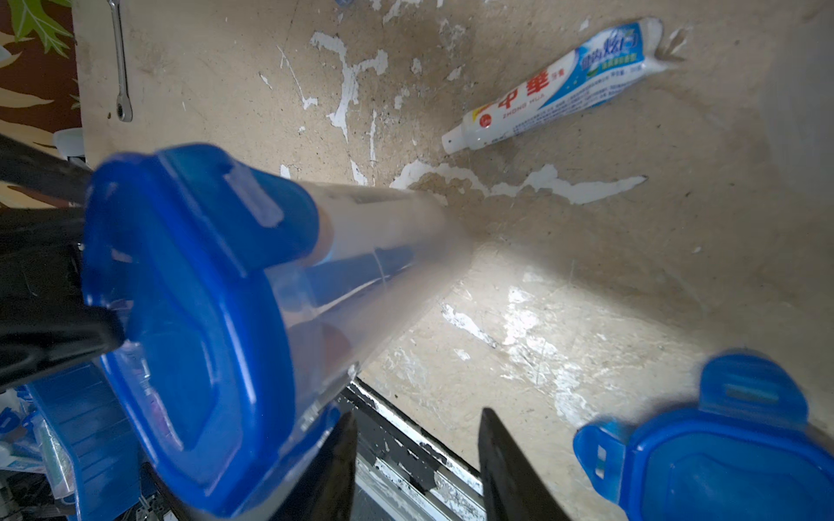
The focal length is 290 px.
Can you tell me whether the wrench at (123, 102) or the blue lid at (725, 460) is closer to the camera?
=> the blue lid
Width of the toothpaste tube at (615, 58) greater than 0.5 inches? (Y/N)
=> Y
Looking at this photo, what's the depth of the toothpaste tube at (615, 58) (inches)?
=> around 4.9 inches
